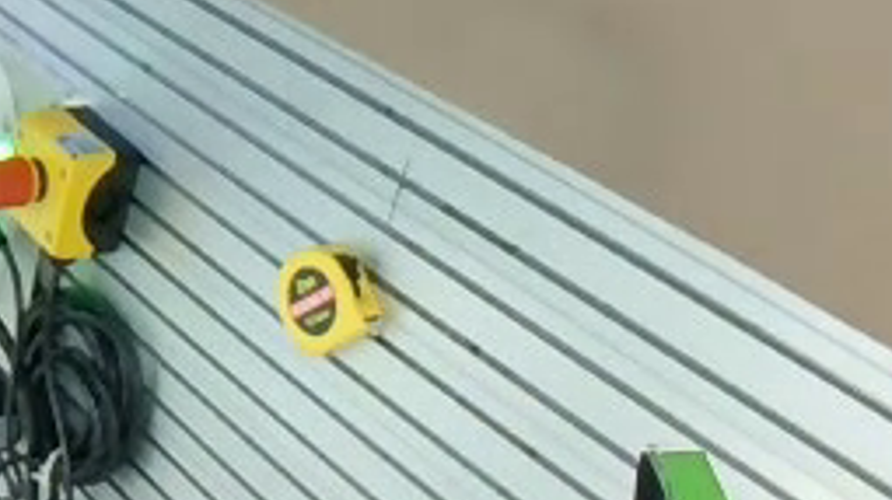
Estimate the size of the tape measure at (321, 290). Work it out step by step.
True size ≈ 5.7 cm
Edges: (303, 253), (348, 343)
Size in the image = √((348 − 303)² + (343 − 253)²) = 101 px
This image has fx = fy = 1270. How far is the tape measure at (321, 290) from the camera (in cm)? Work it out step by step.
Distance from the camera = focal length × true size / size in the image = 1270 × 5.7 / 101 = 71.7 cm
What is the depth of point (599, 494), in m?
0.597
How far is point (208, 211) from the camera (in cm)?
80.5
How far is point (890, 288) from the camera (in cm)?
35.4
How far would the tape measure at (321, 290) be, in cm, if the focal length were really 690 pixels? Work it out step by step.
Distance from the camera = focal length × true size / size in the image = 690 × 5.7 / 101 = 38.9 cm
